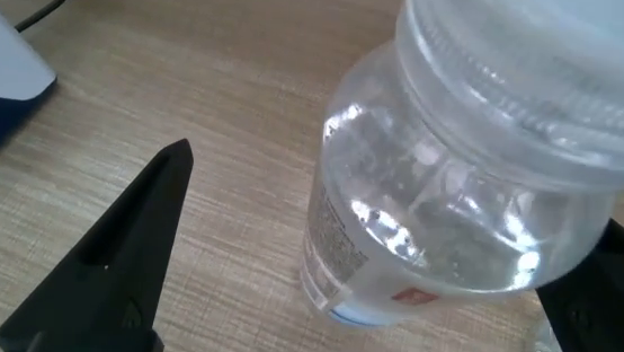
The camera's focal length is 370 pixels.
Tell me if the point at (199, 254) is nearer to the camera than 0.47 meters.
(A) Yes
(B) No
A
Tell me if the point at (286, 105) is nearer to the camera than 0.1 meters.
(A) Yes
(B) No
B
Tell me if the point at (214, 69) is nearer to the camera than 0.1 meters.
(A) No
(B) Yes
A
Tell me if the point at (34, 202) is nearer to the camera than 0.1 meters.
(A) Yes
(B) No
B
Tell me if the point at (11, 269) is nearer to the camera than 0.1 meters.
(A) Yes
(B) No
B
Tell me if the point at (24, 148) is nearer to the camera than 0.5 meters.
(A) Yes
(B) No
A
